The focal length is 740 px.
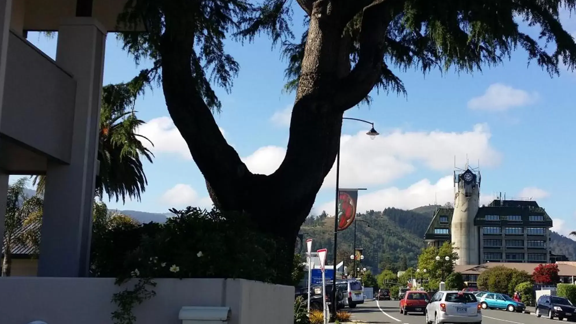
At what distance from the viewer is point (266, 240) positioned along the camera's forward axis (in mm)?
9086

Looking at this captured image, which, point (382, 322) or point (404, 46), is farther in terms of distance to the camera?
point (382, 322)

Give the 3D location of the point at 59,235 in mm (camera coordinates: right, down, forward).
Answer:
(-3256, 1056, 10803)

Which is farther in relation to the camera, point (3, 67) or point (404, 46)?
point (404, 46)

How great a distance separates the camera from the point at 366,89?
12.4m

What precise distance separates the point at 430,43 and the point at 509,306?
4496 cm

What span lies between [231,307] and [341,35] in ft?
23.1

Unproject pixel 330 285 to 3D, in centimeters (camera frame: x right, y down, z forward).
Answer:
(272, 794, 4716)

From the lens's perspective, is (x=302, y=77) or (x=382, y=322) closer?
(x=302, y=77)

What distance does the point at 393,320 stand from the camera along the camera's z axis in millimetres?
38533

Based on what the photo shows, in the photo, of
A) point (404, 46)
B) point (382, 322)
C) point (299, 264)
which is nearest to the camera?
point (299, 264)

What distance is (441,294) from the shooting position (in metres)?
33.5

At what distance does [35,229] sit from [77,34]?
17.5m

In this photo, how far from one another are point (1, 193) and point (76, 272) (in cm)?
332

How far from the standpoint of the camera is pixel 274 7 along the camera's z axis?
1586 centimetres

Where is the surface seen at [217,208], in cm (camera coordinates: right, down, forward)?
(-87, 58, 917)

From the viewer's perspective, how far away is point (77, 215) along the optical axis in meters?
10.9

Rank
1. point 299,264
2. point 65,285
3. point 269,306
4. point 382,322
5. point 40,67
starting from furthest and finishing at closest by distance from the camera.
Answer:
point 382,322 → point 299,264 → point 40,67 → point 269,306 → point 65,285

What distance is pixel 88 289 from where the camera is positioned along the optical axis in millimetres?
6859

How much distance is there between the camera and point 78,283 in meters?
6.86

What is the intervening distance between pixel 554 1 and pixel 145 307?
350 inches

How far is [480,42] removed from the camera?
1319cm

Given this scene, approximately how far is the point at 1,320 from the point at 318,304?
35.4 m
